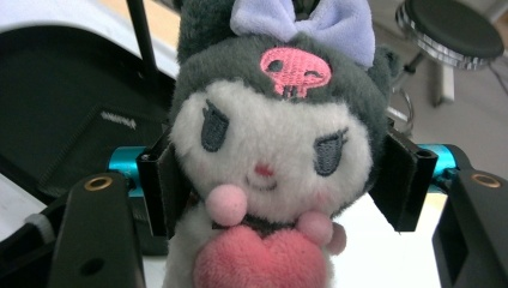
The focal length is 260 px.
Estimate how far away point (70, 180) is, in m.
0.213
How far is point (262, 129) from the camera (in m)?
0.073
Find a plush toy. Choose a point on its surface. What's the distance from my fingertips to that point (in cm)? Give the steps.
Where the fingertips would meet: at (274, 159), depth ≈ 11.2 cm
Plush toy: at (277, 119), depth ≈ 7.3 cm
Forward = object depth - fingertip depth = 7.3 - 11.2 = -3.9 cm
Right of the fingertips ≈ -0.2 cm
Down from the fingertips ≈ -1.3 cm
Distance = sqrt(forward^2 + right^2 + down^2) = sqrt((-3.9)^2 + (-0.2)^2 + (-1.3)^2) = 4.1 cm
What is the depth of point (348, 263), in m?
0.237
